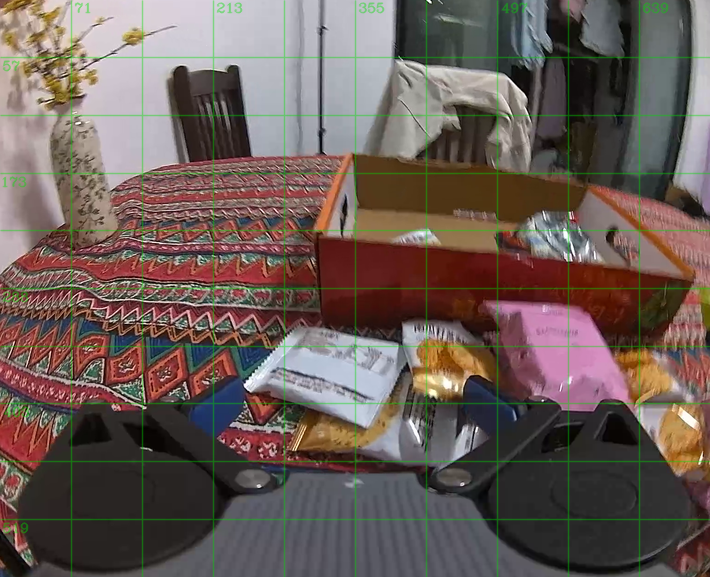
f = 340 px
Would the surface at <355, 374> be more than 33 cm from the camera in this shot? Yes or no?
No

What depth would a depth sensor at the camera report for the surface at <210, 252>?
Around 32.9 cm

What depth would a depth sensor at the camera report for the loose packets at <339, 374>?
Around 18.2 cm

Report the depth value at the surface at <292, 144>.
Around 161.5 cm

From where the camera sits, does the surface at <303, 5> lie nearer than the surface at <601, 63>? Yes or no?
Yes

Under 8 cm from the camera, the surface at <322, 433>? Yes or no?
No

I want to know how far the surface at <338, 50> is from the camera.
Around 147.0 cm

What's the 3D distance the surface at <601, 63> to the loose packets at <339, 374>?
Around 426.8 cm

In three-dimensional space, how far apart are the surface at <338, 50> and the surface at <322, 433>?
Around 184.5 cm

